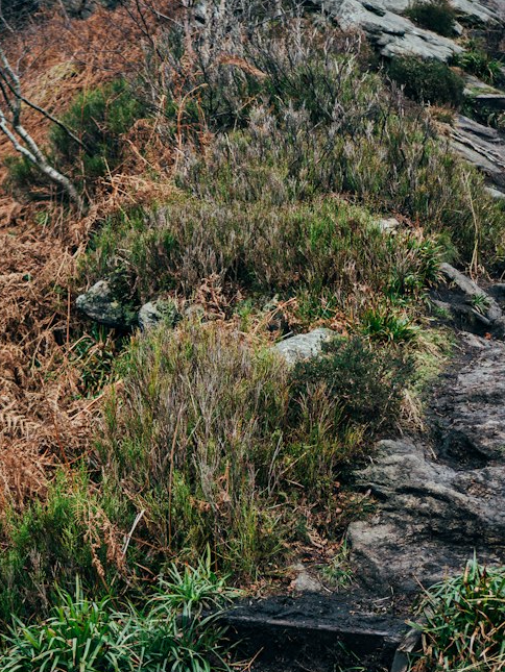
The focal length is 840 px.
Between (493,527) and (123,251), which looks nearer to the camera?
(493,527)

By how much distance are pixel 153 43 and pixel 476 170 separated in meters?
4.14

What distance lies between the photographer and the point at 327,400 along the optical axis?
5.09 meters

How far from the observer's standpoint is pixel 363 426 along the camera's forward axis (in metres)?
5.13

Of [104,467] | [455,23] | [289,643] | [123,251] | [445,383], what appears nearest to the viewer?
[289,643]

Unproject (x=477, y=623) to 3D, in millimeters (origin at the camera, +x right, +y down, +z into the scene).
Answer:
(979, 1251, 3483)

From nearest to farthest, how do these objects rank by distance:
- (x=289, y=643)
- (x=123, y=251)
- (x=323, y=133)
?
(x=289, y=643), (x=123, y=251), (x=323, y=133)

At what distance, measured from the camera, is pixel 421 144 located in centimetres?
830

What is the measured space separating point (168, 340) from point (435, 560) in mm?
2313

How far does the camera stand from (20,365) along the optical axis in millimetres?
6856

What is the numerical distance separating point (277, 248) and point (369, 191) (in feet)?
4.91

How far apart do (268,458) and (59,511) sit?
1215mm

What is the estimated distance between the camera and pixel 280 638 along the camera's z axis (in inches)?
153

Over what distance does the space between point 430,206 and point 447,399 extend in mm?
2573

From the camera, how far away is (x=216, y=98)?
29.6 feet

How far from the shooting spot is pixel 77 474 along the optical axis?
4.85 metres

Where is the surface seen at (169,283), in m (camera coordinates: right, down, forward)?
(-0.65, -0.39, 6.75)

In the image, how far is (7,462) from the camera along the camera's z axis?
5281 millimetres

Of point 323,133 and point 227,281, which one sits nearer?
point 227,281

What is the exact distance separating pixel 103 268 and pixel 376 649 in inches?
176

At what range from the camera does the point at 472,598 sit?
3.55 m

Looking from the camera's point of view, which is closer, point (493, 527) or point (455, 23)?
point (493, 527)

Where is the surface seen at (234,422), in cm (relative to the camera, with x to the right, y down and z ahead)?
(-11, 51, 486)
